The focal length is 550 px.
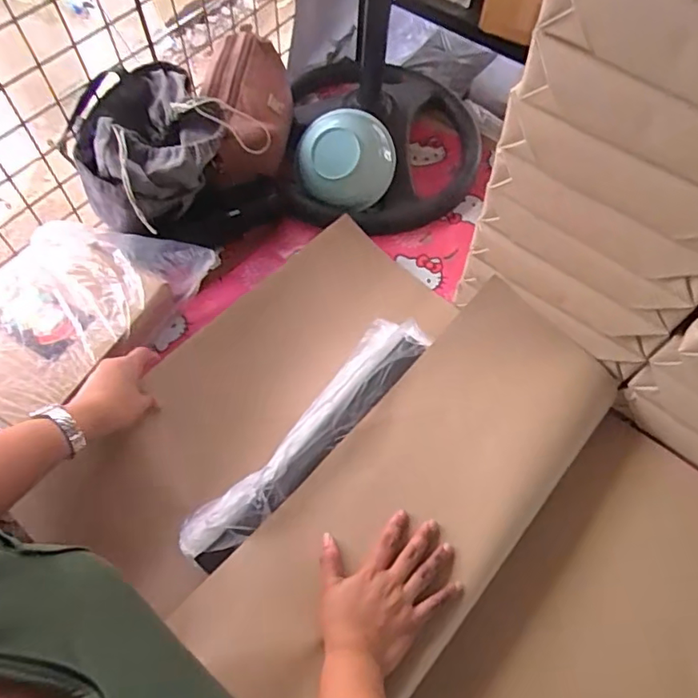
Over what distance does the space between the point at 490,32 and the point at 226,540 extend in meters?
0.847

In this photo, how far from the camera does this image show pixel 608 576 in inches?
26.96

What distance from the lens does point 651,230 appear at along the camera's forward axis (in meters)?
0.541

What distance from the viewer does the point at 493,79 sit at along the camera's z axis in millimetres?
1109

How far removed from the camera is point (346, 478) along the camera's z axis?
64.5 cm

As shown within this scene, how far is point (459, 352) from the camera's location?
28.21 inches

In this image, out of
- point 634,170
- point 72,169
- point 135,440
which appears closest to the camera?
point 634,170

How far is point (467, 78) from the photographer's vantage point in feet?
3.861

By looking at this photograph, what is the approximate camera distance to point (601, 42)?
0.434 metres

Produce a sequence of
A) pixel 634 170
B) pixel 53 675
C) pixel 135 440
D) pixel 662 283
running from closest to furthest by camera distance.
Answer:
pixel 53 675
pixel 634 170
pixel 662 283
pixel 135 440

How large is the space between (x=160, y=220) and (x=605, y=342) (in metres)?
0.651

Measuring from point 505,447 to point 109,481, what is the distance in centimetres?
46.8

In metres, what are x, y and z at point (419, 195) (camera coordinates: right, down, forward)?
(0.119, -0.261, 0.934)

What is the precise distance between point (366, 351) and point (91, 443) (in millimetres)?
342

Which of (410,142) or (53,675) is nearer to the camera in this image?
(53,675)

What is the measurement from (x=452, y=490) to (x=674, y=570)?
302mm

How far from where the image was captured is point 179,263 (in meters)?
0.777

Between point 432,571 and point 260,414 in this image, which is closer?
point 432,571

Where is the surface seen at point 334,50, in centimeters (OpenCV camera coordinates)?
(-2.8, -59.0, 108.4)

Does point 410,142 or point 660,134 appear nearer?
point 660,134

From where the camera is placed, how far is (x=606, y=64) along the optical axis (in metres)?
0.445

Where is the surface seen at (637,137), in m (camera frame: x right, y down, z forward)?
(0.254, -0.187, 0.483)

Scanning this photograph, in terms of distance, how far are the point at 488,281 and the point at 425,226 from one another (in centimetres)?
21.3
